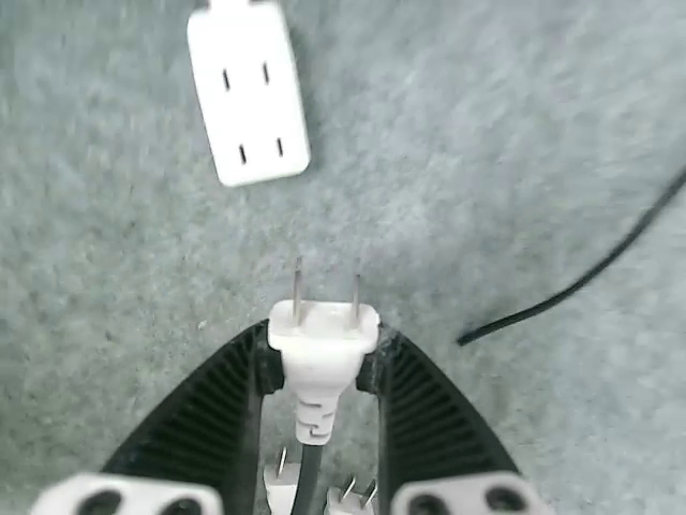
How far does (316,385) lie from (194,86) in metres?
0.11

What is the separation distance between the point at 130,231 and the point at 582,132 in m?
0.18

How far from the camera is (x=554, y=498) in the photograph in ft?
0.91

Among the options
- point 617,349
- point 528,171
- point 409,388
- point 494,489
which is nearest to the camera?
point 494,489

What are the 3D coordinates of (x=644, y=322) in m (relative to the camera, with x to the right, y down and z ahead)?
(0.144, 0.032, 0.240)

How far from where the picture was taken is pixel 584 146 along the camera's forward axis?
0.20 meters

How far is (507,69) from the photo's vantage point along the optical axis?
17.8 cm

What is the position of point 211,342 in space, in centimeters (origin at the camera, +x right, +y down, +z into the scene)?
(-5.7, 3.4, 19.6)

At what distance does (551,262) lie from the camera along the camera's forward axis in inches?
8.46

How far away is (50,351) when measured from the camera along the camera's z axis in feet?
0.60

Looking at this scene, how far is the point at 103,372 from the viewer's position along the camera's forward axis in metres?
0.19

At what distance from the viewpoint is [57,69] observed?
150 mm

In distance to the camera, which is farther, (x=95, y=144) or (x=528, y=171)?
(x=528, y=171)

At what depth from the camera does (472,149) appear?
0.613 feet

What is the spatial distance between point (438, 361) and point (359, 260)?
6.5 centimetres

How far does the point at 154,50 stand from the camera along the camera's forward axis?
15.3 cm

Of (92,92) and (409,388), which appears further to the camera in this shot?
(92,92)

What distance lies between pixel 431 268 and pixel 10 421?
0.587 ft

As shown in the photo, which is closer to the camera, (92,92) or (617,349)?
(92,92)

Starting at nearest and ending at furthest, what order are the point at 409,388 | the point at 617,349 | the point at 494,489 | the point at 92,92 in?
1. the point at 494,489
2. the point at 409,388
3. the point at 92,92
4. the point at 617,349

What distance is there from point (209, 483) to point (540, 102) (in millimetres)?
171

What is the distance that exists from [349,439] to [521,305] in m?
0.10

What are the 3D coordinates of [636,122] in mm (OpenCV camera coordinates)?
(115, -55, 197)
